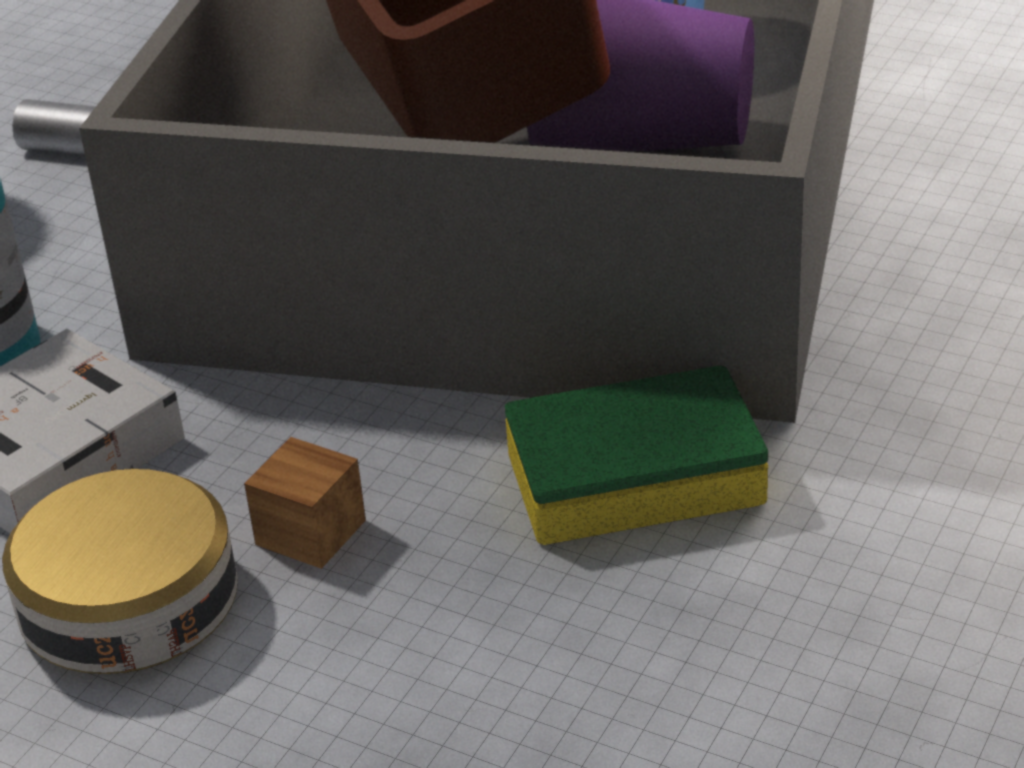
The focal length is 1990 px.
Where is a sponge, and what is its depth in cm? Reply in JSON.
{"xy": [635, 454], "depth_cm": 77.9}
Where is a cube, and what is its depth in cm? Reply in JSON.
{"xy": [305, 502], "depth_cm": 76.1}
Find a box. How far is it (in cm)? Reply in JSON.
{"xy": [75, 420], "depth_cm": 82.0}
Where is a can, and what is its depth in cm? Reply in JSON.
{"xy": [120, 571], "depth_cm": 73.2}
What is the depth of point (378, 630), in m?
0.749
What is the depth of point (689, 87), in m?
0.946
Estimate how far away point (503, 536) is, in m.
0.787
